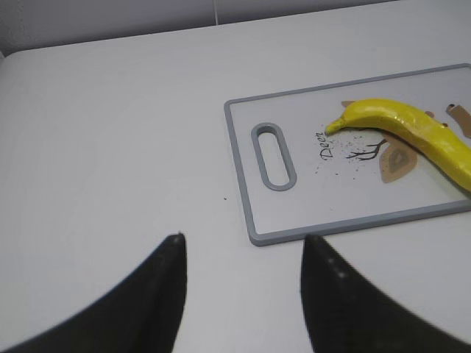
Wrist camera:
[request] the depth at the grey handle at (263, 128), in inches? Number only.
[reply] 18.8
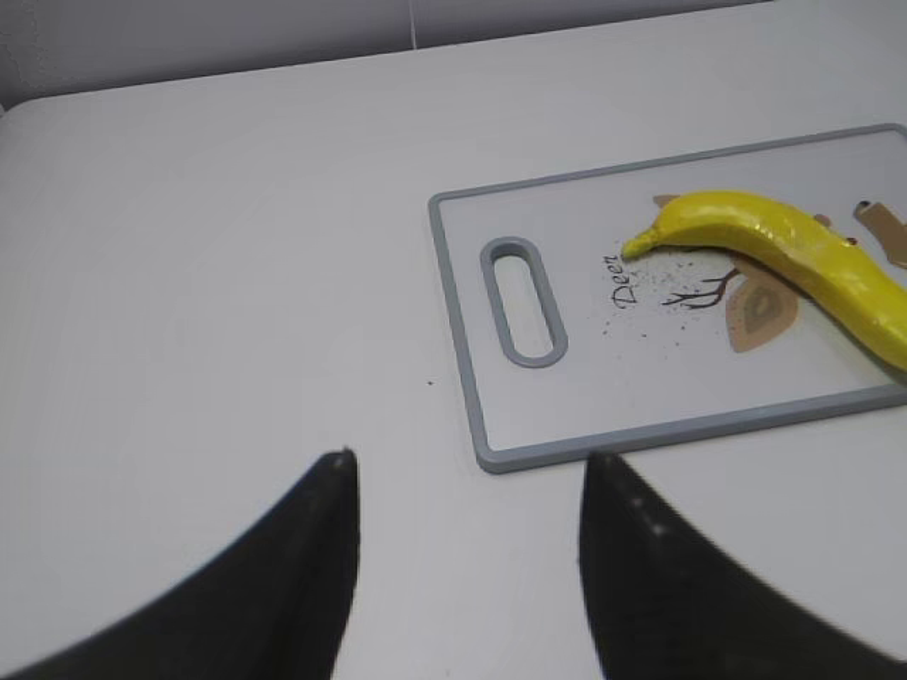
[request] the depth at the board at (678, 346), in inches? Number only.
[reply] 16.2
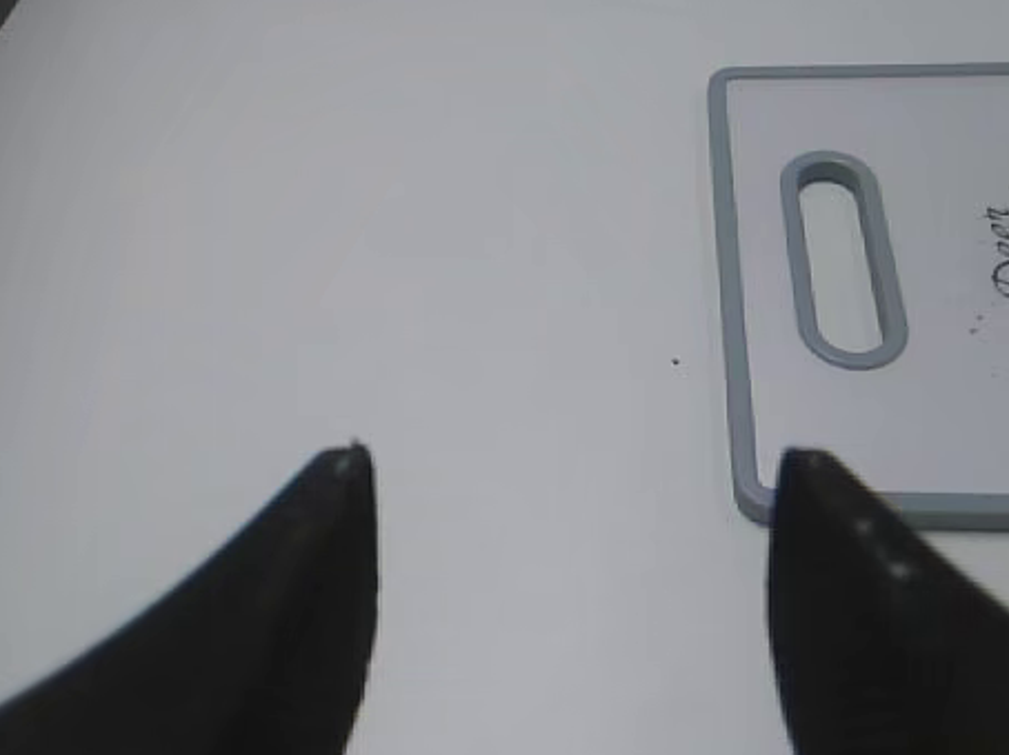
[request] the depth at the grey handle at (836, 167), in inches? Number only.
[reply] 18.5
